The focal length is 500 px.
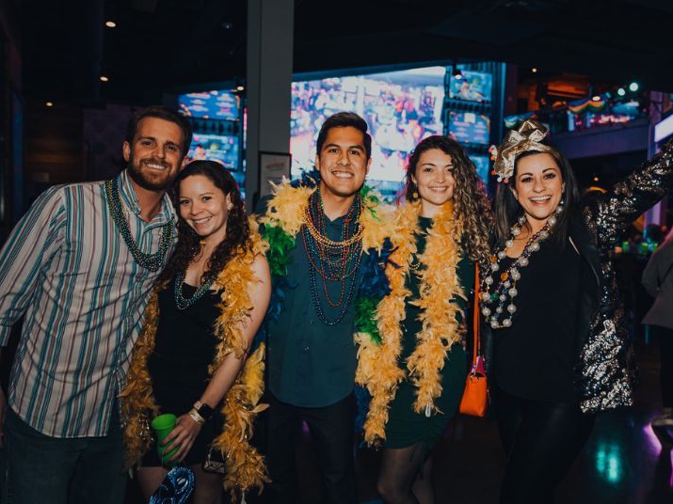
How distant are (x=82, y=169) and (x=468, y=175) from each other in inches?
394

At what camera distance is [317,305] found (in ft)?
5.69

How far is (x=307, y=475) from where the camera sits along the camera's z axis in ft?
9.00

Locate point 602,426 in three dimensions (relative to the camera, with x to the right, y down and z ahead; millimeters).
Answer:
(1900, 1246, 3612)

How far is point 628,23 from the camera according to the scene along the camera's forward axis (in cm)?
658

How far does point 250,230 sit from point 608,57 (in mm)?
7628

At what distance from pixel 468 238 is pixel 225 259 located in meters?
0.89

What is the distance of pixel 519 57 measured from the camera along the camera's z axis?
23.3 ft

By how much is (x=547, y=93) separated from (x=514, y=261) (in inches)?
700

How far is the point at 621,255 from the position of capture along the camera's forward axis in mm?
6928

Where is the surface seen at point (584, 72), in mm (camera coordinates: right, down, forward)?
(3732, -2693, 7603)

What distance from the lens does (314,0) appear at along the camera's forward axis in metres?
6.22

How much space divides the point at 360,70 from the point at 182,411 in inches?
316

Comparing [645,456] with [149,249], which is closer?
[149,249]

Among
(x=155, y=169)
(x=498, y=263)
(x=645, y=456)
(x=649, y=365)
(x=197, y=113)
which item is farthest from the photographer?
(x=197, y=113)

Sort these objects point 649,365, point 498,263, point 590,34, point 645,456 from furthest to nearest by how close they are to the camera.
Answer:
point 590,34
point 649,365
point 645,456
point 498,263

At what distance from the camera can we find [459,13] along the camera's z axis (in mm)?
5692

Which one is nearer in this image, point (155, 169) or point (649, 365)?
point (155, 169)

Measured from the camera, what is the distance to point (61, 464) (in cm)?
143

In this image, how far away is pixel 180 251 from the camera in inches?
65.6

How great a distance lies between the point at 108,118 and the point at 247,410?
38.2 ft

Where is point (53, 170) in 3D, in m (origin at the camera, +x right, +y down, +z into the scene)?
(-5.78, -1.66, 10.22)
